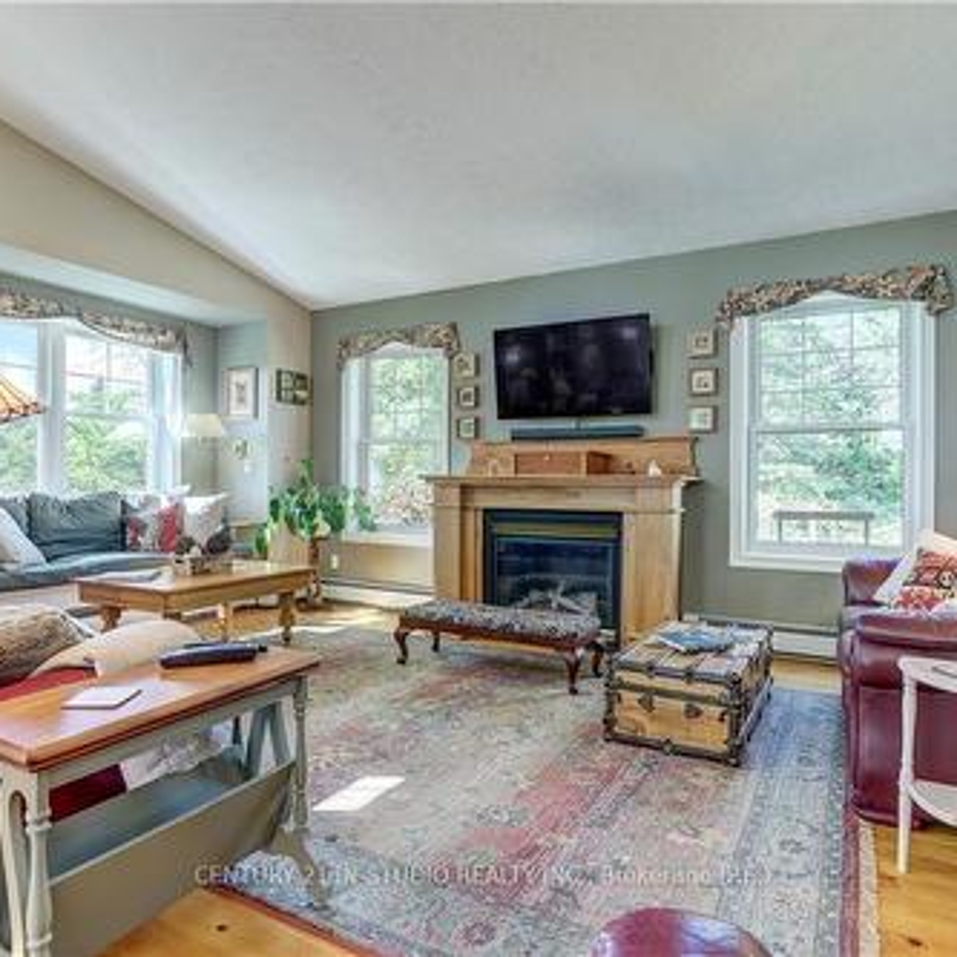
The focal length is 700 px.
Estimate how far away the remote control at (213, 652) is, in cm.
170.4
